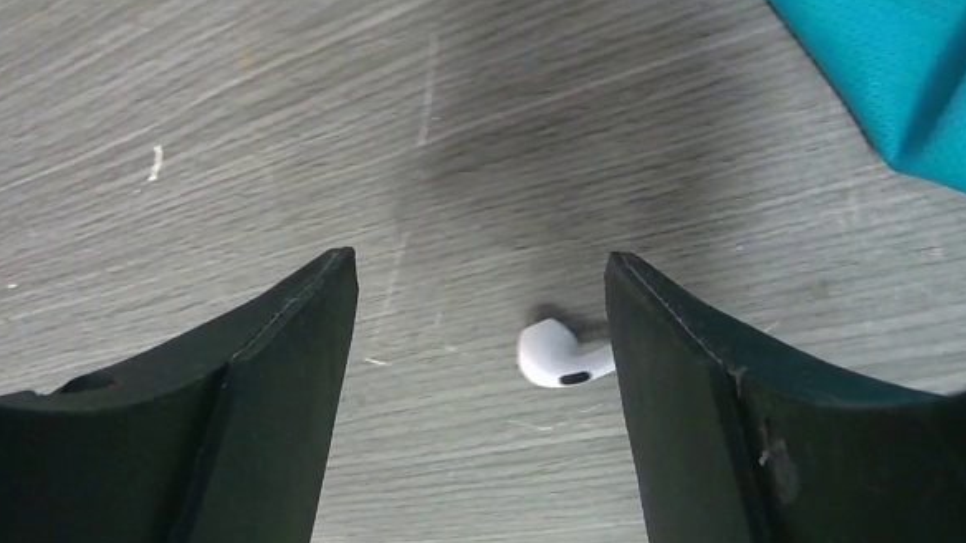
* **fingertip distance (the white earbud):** 3.3 cm
